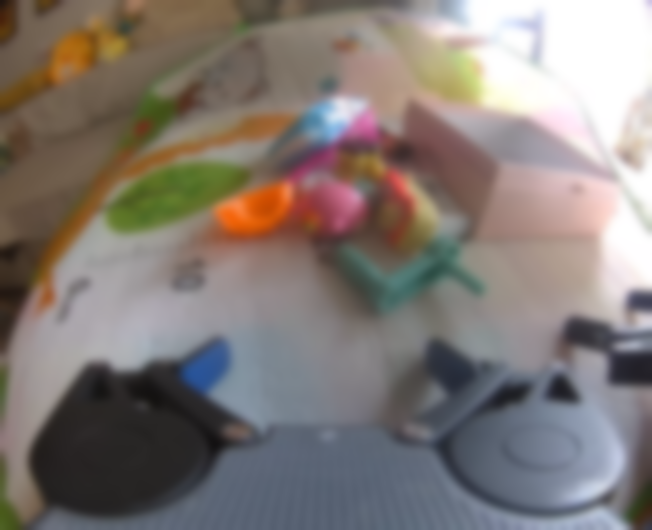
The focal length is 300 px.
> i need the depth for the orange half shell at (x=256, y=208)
224 mm
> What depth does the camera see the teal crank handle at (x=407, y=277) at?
166 mm
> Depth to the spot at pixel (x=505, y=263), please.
208 mm
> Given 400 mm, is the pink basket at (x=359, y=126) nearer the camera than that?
Yes
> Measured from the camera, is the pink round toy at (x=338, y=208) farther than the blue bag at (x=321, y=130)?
No
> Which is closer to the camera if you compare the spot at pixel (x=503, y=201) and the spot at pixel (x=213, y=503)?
The spot at pixel (x=213, y=503)
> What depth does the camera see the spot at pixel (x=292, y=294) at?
185 mm
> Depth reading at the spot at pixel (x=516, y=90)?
428 mm
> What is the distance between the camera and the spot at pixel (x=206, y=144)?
369 mm
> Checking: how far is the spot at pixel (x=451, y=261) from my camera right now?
175 mm
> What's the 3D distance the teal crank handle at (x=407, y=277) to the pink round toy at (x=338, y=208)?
70 mm
